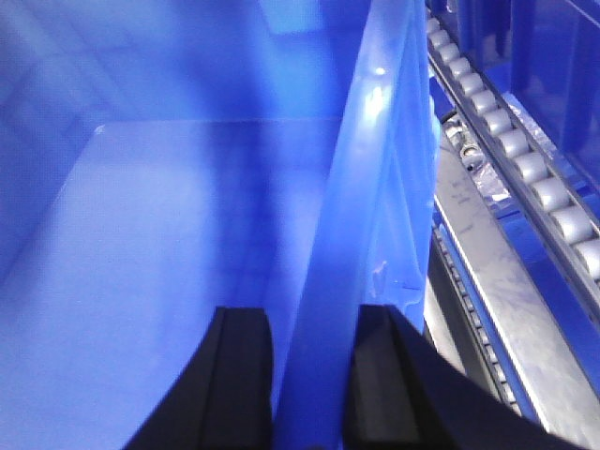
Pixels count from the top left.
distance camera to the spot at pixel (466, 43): 549 millimeters
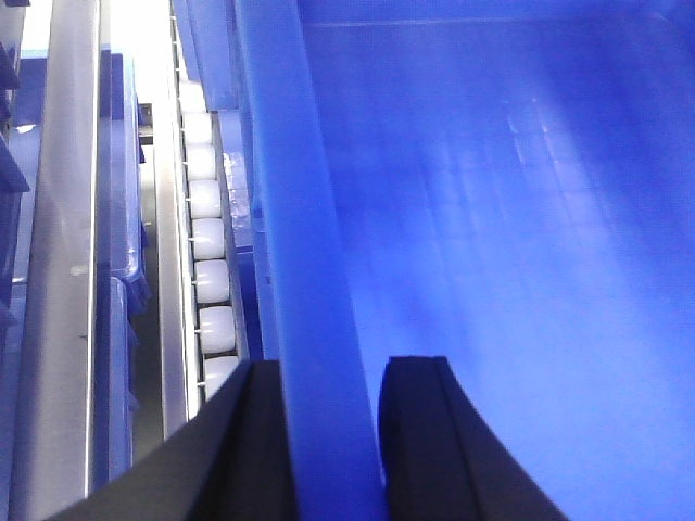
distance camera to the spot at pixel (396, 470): 79 millimeters
